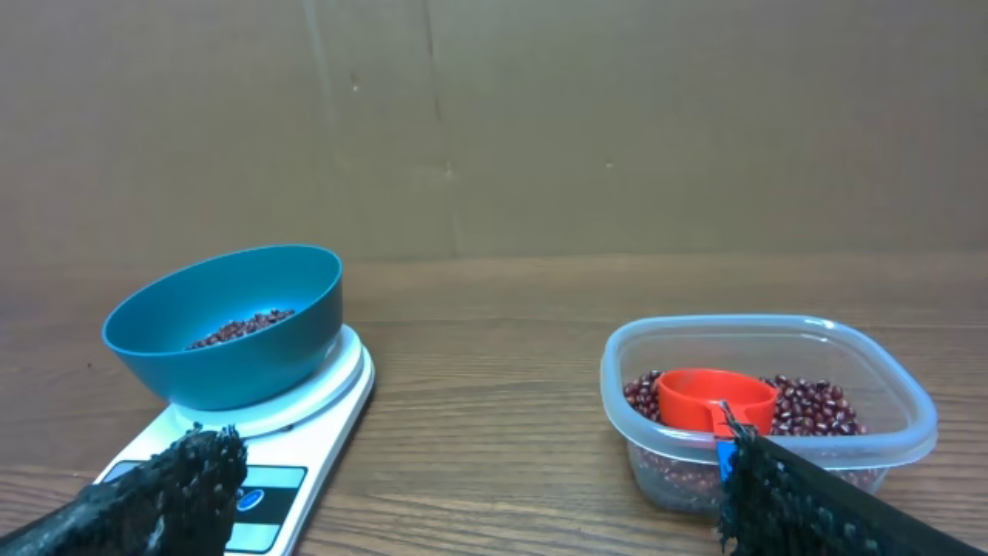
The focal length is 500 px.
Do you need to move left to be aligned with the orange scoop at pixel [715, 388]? No.
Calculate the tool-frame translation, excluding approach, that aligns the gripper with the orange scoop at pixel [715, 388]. Right 139 mm and down 121 mm.
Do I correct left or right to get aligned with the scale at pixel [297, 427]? Left.
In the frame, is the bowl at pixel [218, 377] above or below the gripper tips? Above.
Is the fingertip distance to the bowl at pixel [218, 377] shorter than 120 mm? No.
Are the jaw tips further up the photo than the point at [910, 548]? Yes.
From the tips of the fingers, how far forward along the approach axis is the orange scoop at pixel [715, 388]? 182 mm.
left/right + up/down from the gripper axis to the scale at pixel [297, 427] Left 136 mm and down 169 mm.
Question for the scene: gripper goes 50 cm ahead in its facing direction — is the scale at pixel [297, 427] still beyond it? No.
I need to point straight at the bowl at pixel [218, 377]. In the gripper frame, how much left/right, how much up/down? Left 174 mm and down 119 mm.
